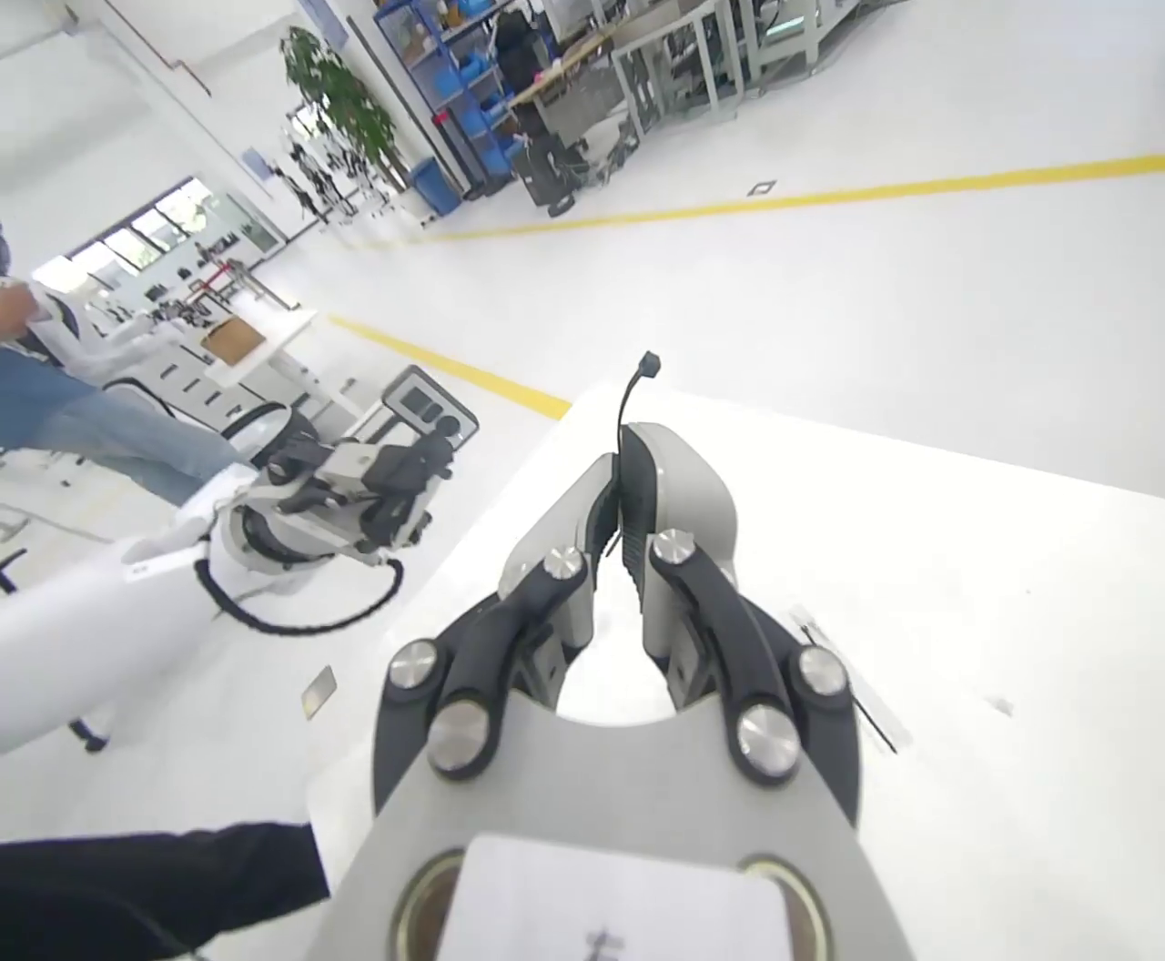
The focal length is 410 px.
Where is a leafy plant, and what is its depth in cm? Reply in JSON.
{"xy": [325, 81], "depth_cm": 399.9}
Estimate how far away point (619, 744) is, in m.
0.058
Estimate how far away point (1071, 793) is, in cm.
22.1
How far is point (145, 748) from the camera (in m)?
1.571
